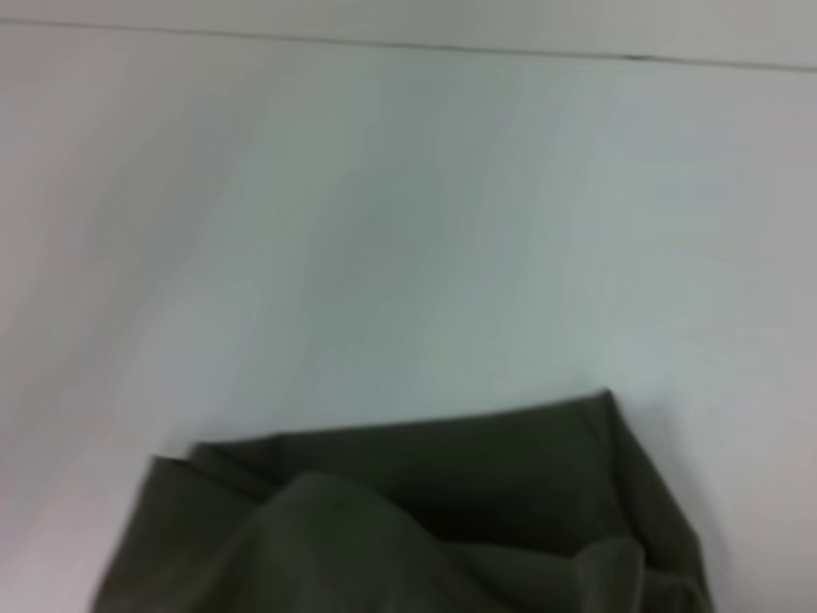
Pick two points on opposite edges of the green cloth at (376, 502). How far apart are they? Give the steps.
True size: about 23.6 cm
Endpoints: (138, 502), (674, 502)
Size in the image = 674 - 138 = 536 px
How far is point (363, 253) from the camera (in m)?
0.407
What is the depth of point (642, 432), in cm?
32.2
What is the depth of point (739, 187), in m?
0.357
